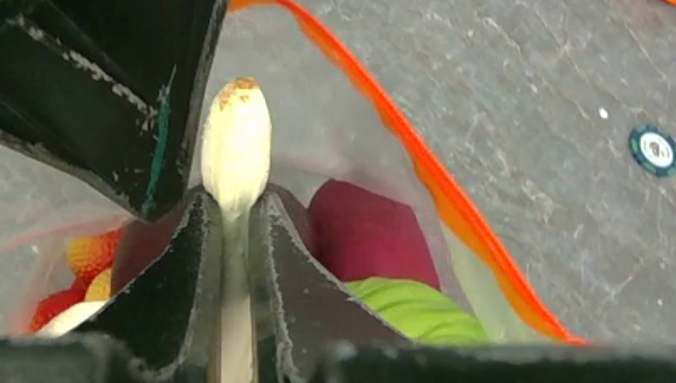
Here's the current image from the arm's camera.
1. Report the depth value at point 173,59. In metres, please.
0.151 metres
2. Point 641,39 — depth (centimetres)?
59.3 centimetres
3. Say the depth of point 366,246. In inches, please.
10.7 inches
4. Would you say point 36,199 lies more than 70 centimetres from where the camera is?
No
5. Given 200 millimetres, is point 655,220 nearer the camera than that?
No
